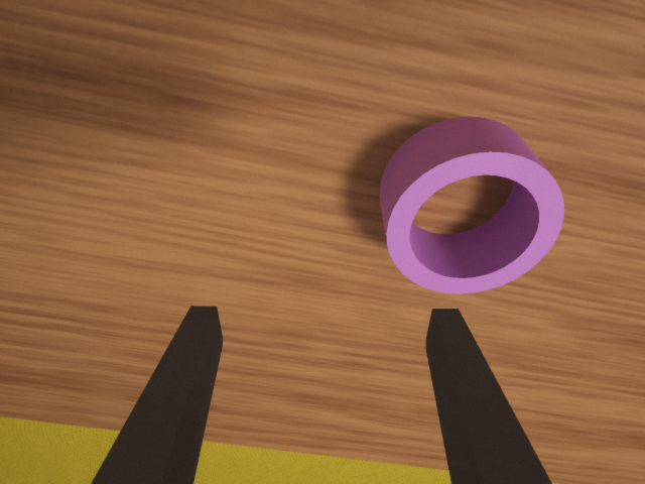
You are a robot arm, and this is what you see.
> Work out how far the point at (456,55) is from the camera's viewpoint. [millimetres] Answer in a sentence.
The distance between the lens and the point at (456,55) is 262 millimetres.
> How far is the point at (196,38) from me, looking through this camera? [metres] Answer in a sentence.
From the viewpoint of this photo, the point at (196,38) is 0.257 metres away.
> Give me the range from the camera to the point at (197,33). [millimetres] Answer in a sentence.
The distance between the lens and the point at (197,33) is 256 millimetres.
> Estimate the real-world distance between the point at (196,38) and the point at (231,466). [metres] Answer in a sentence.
The distance separating the point at (196,38) and the point at (231,466) is roughly 2.228 metres.
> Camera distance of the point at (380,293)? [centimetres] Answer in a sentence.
The point at (380,293) sits 37.5 centimetres from the camera.
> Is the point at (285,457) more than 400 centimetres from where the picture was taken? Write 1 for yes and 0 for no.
0
